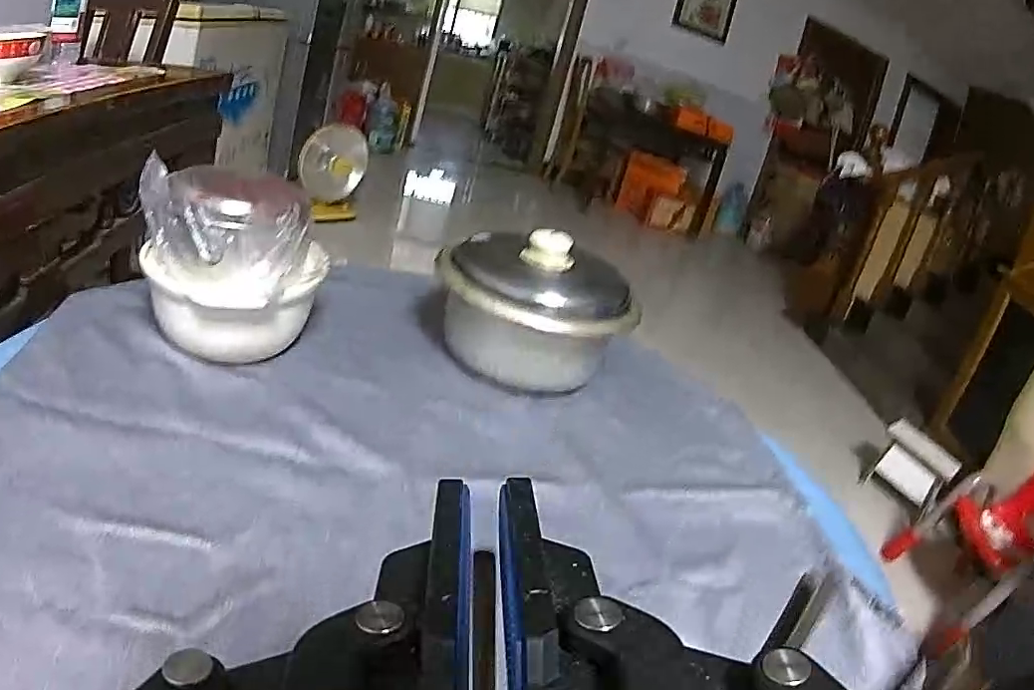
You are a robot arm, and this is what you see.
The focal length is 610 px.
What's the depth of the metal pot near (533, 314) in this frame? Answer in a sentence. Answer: Looking through the camera, the metal pot near (533, 314) is about 56.2 cm away.
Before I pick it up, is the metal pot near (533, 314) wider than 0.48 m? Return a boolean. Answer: False
